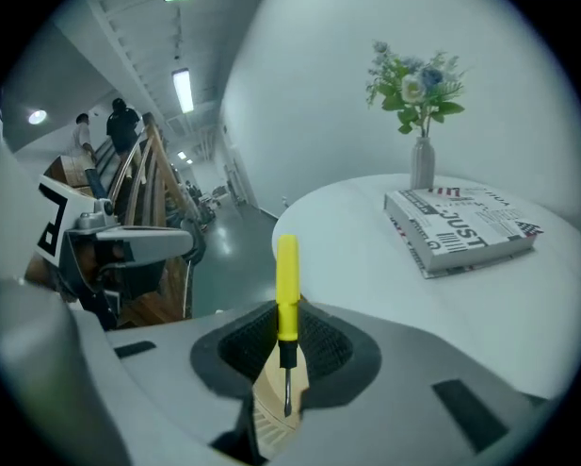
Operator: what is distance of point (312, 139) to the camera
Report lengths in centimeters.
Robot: It's 85.7 centimeters away.
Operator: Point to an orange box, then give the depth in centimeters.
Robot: I can't see the orange box here.
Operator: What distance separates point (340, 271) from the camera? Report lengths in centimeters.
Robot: Its depth is about 17.0 centimeters.
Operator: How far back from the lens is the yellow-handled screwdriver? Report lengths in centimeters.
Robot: Depth: 11.4 centimeters.
